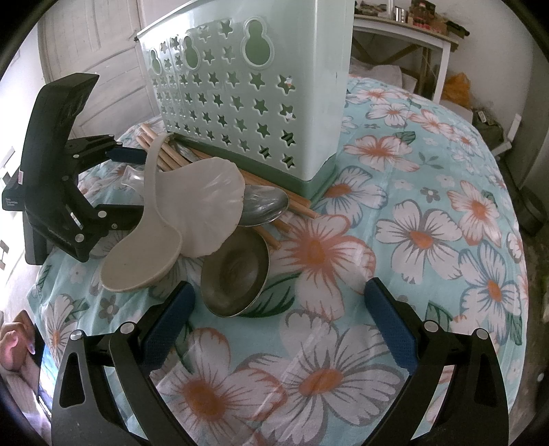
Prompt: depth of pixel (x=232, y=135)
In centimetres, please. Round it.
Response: 14cm

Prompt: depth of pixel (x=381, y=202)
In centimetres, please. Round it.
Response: 14cm

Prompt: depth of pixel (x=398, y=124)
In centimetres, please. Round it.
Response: 20cm

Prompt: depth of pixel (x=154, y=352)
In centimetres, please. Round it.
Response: 6cm

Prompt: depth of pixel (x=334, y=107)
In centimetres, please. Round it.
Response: 11cm

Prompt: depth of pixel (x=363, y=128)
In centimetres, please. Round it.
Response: 20cm

